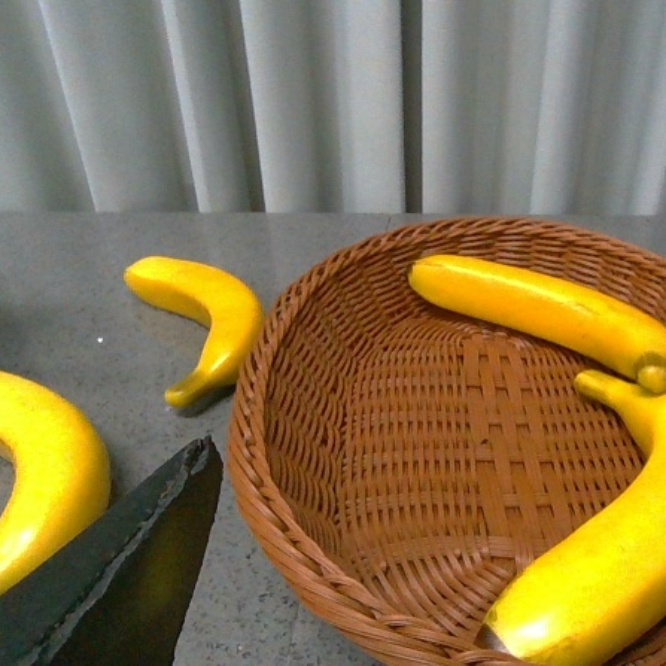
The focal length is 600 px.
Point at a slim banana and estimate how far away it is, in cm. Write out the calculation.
Position in the image: (563, 312)
Edges: (537, 335), (559, 279)
Size in the image = √((559 - 537)² + (335 - 279)²) = 60 px
Actual size ≈ 3.9 cm
Distance = focal length · actual size / size in the image = 600 · 3.9 / 60 = 39.0 cm
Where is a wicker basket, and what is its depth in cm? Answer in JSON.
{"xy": [417, 446], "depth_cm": 31.4}
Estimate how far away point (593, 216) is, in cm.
63.9
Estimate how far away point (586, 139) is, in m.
0.626
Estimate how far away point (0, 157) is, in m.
0.660
